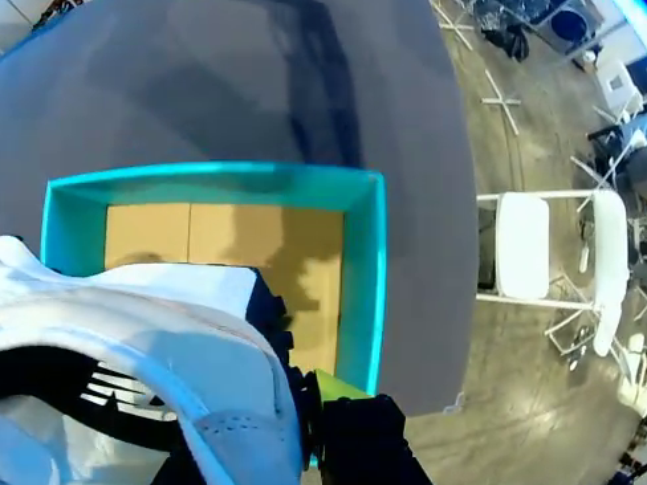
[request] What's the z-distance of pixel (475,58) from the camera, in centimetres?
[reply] It's 145.3 cm away.
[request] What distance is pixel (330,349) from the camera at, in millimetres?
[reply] Its depth is about 371 mm.
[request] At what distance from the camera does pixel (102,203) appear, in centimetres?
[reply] About 31.9 cm.
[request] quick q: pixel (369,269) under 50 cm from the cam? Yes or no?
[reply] Yes.
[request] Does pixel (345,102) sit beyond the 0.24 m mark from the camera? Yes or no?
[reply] Yes.
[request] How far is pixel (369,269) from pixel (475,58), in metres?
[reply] ~2.074 m
